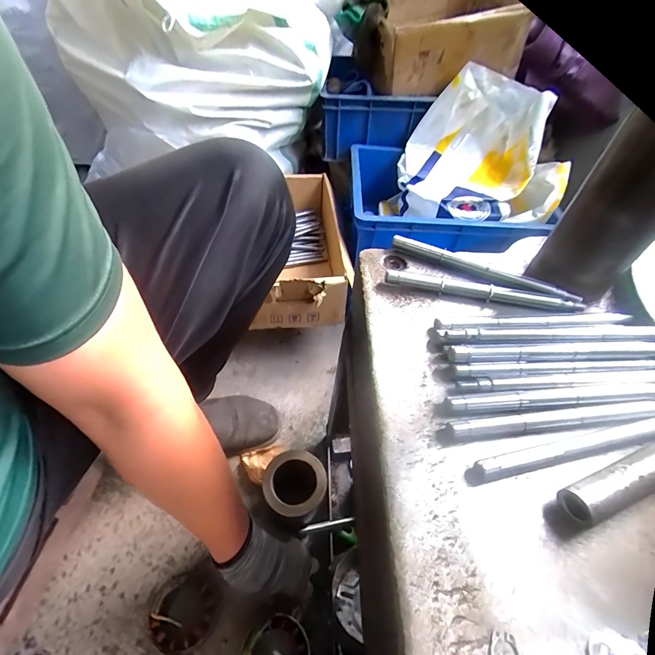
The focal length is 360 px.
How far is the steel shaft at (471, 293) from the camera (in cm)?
30.2
